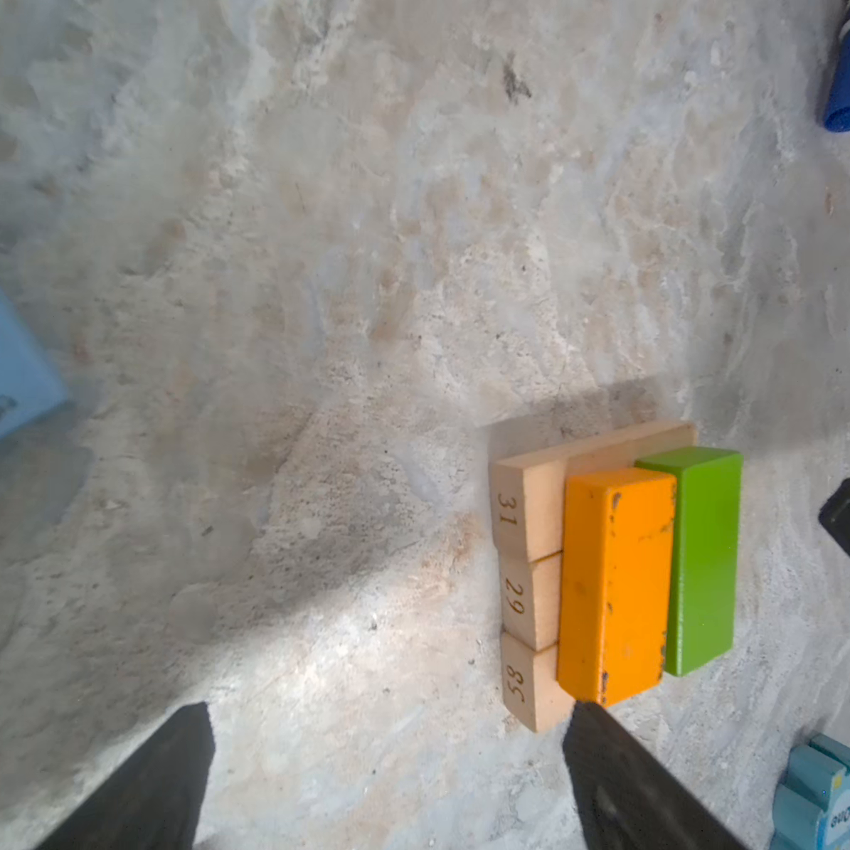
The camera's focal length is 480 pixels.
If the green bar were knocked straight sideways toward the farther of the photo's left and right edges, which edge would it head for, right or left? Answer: Left
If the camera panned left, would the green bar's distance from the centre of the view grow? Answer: Yes
